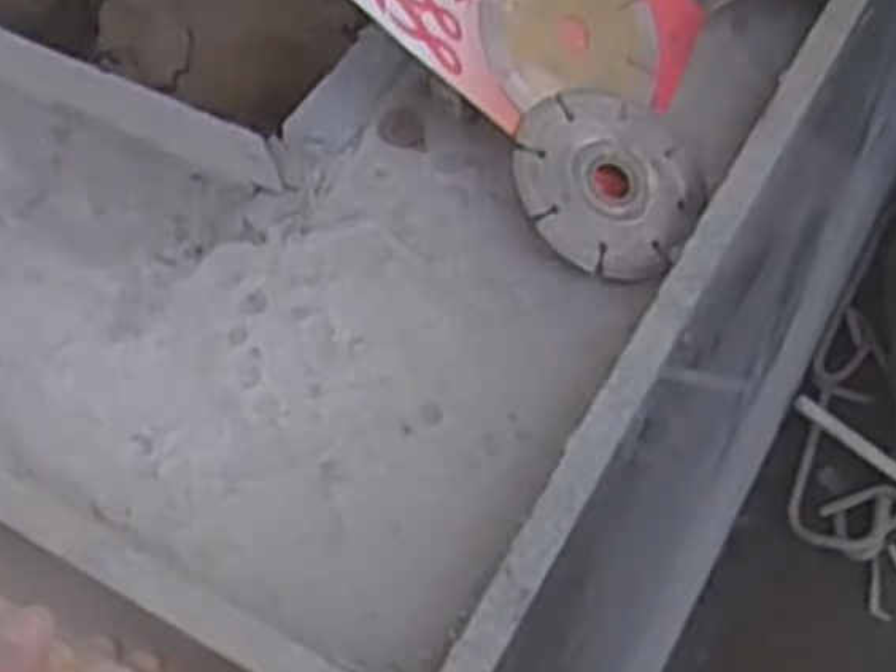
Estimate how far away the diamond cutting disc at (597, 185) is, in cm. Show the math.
Edge pixels: (515, 185), (704, 185)
Physical span ≈ 9.2 cm
Span in pixels = 704 - 515 = 189 px
Focal length ≈ 1230 px
Depth = focal length × physical span / span in pixels = 1230 × 9.2 / 189 = 59.9 cm
